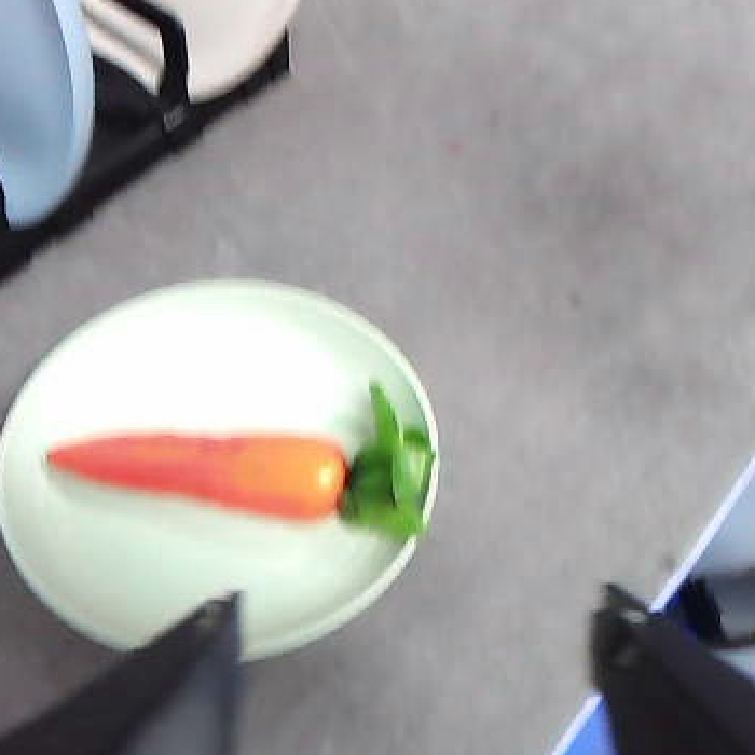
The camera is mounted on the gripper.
Q1. Pulling the plate @ (177,365) to centre it in the picture: is the trailing edge its right or left side?
A1. Left

Q2. Would shifting the gripper to the left, as the camera sees it, shrink its sideways misalignment with the carrot?
A2. Yes

